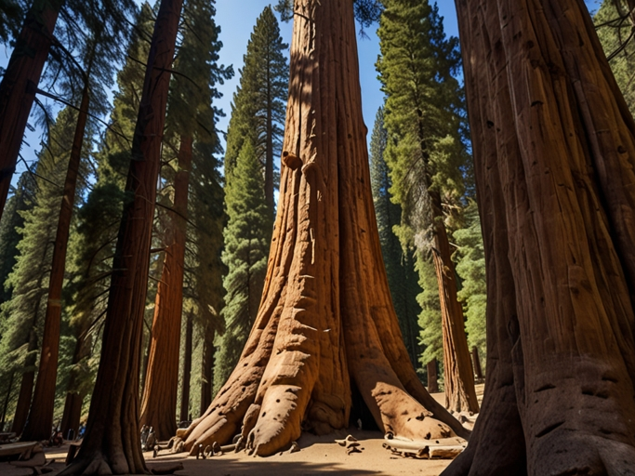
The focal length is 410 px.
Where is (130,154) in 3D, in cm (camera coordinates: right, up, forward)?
(-274, 122, 609)

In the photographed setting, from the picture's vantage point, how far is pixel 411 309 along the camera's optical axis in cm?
3298

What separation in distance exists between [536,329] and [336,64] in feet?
24.1

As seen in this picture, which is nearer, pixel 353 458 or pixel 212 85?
pixel 353 458

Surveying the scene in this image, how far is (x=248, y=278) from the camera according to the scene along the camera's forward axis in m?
18.8

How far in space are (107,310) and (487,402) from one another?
451 centimetres

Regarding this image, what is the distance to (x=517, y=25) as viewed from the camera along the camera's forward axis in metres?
2.89

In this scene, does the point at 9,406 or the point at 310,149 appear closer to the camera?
the point at 310,149

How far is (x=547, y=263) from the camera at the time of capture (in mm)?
2296

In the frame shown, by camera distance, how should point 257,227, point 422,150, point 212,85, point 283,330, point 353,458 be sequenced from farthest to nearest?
point 257,227 > point 212,85 > point 422,150 > point 283,330 > point 353,458

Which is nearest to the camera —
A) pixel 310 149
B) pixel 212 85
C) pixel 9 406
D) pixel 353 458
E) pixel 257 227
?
pixel 353 458

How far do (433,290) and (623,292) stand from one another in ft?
60.2

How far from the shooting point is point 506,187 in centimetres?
270

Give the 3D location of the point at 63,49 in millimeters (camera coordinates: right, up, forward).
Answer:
(-3773, 2804, 6206)

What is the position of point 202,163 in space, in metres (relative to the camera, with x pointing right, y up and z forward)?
(-4.35, 2.84, 15.62)

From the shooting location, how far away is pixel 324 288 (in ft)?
20.8

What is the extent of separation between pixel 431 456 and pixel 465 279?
48.7 ft

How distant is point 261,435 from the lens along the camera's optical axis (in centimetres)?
487

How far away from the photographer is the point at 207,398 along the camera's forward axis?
669 inches

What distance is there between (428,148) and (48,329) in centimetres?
1247

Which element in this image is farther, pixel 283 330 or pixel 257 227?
pixel 257 227

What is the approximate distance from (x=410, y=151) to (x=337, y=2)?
5423mm

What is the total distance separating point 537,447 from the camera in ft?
6.33
